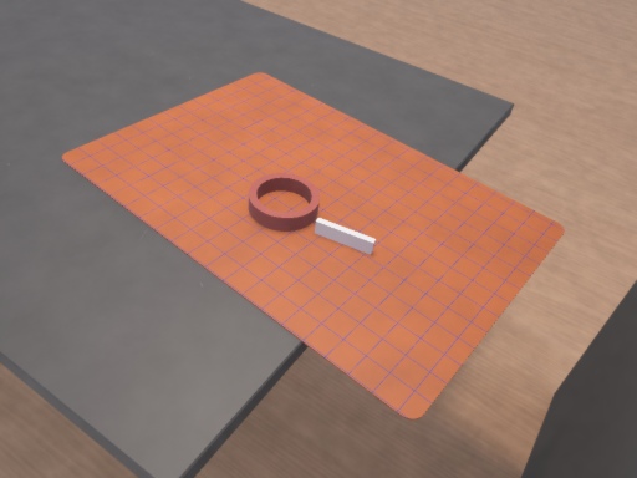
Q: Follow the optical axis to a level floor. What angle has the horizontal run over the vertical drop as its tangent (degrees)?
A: 47 degrees
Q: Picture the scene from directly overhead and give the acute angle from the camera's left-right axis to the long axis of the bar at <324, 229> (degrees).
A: 25 degrees
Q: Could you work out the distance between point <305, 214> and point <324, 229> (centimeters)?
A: 3.2 centimetres
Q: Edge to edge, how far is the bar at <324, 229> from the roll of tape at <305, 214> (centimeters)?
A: 1.3 centimetres
